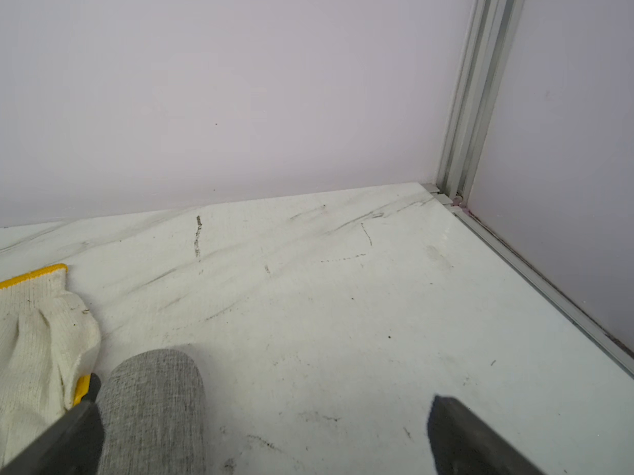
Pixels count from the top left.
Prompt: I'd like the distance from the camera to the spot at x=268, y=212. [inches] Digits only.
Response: 15.4

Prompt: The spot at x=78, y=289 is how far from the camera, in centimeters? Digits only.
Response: 27.3

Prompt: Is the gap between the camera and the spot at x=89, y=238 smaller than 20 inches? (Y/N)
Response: Y

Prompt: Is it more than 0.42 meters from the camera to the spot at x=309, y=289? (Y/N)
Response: N

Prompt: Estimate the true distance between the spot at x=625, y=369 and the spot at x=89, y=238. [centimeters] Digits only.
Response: 44.9

